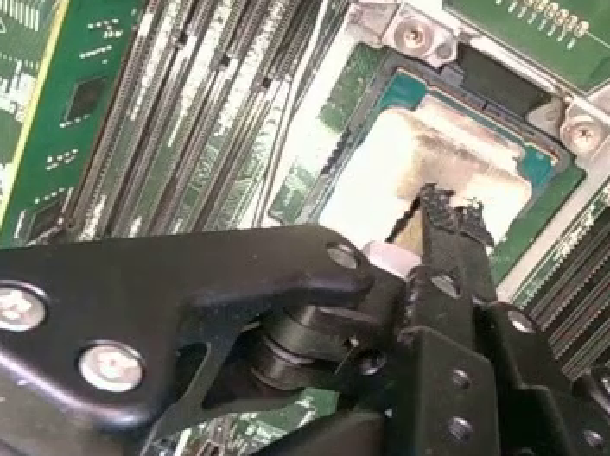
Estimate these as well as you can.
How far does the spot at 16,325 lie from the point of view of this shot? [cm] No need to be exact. The camera is separated from the spot at 16,325 by 7 centimetres.
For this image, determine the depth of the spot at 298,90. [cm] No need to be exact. In camera coordinates, the spot at 298,90 has a depth of 17 centimetres.
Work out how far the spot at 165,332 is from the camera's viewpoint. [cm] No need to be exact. Looking through the camera, the spot at 165,332 is about 8 centimetres away.
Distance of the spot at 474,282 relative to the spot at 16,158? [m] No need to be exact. The real-world distance between the spot at 16,158 and the spot at 474,282 is approximately 0.10 metres.
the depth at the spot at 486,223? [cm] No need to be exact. From the viewpoint of this photo, the spot at 486,223 is 17 centimetres away.
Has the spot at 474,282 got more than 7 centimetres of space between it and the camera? Yes
